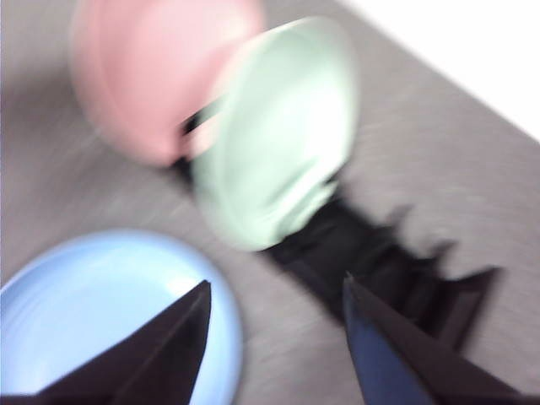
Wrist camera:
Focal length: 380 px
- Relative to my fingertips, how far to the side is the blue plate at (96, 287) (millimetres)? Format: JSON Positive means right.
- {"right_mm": -159}
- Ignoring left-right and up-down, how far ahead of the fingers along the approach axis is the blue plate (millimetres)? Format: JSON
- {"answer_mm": 183}
